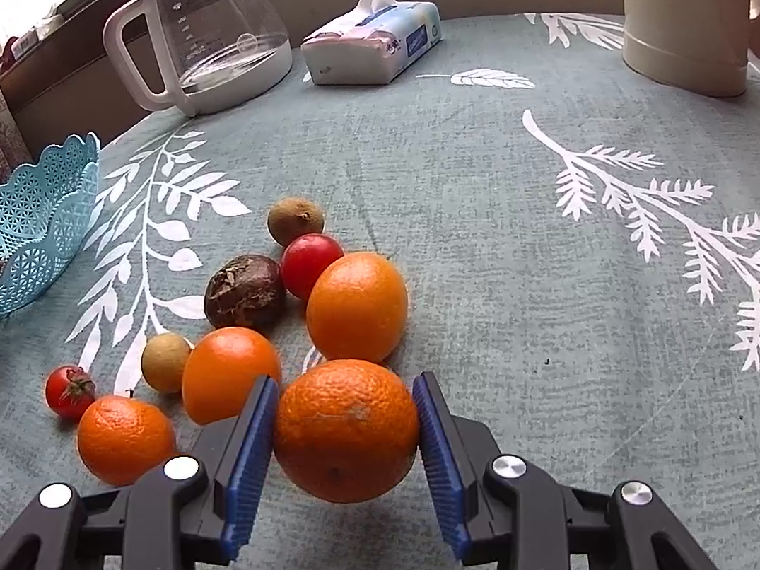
(1) Turn the picture a quarter turn clockwise: would the tomato @ 68,389 be above or below the orange @ 347,431?
A) above
B) below
Solution: A)
(2) Assuming the lens faces north, is the orange @ 347,431 west or east of the tomato @ 68,389?
A) east
B) west
Solution: A)
(3) Dragging both straight at the camera, does the orange @ 347,431 reach it after the tomato @ 68,389?
A) no
B) yes
Solution: A)
